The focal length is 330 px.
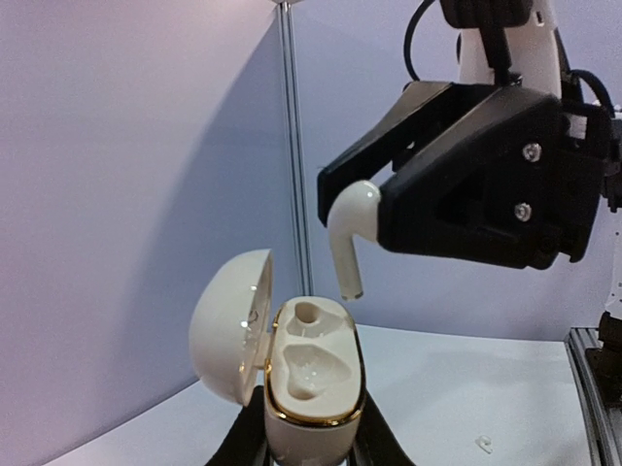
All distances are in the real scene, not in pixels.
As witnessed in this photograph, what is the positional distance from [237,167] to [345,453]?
2.351ft

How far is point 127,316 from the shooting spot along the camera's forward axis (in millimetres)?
490

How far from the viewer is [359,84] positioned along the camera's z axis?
79.9 centimetres

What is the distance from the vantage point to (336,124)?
2.796 ft

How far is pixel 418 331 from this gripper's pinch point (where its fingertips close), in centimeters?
81.1

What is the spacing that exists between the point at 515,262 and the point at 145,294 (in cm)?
56.5

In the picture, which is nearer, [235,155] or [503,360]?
[503,360]

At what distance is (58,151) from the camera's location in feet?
1.260

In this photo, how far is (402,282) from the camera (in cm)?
82.0

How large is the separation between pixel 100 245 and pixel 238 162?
0.377 meters

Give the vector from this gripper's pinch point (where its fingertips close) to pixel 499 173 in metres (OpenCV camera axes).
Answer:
(0.063, -0.071, 0.004)

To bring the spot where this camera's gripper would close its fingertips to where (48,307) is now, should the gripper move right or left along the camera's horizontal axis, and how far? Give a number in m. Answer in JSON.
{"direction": "left", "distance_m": 0.378}

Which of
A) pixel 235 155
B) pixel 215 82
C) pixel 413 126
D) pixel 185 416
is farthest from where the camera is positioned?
pixel 235 155

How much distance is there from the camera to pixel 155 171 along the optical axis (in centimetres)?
54.3

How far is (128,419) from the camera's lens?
46.4cm

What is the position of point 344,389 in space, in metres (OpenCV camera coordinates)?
(0.008, 0.035, 0.066)

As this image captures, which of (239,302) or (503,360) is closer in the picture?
(239,302)

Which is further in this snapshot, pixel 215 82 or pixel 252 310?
pixel 215 82

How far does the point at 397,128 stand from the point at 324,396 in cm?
8.0

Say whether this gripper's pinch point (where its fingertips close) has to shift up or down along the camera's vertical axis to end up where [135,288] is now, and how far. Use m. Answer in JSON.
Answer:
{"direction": "down", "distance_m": 0.051}

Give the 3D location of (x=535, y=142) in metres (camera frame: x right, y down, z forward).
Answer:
(0.073, -0.028, 0.086)

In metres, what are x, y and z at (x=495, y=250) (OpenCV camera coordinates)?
(0.061, 0.007, 0.096)

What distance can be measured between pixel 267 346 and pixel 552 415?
564 mm

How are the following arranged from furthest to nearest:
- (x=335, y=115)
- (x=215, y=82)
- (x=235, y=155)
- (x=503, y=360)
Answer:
1. (x=335, y=115)
2. (x=235, y=155)
3. (x=215, y=82)
4. (x=503, y=360)

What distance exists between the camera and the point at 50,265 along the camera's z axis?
0.376 metres

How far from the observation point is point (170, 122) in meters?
0.567
